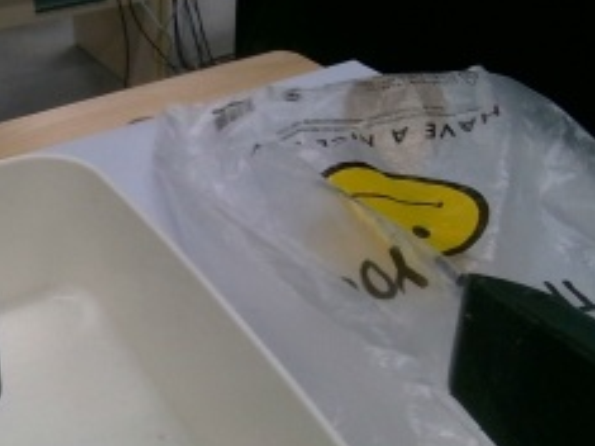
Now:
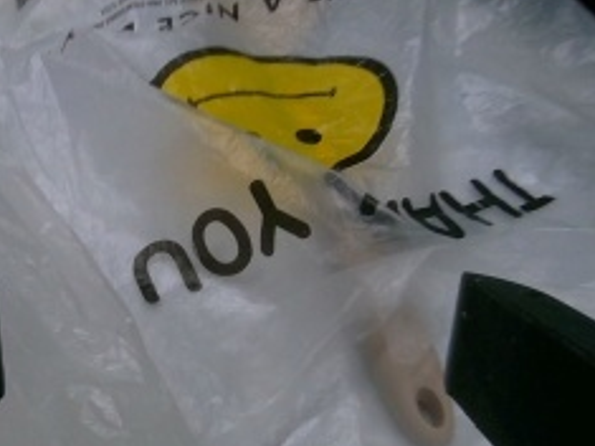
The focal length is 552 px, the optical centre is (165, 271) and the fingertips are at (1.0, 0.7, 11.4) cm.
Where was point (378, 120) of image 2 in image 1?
[473, 228]
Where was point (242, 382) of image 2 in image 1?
[395, 363]
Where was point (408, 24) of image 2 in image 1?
[500, 166]
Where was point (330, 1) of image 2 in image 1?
[442, 139]
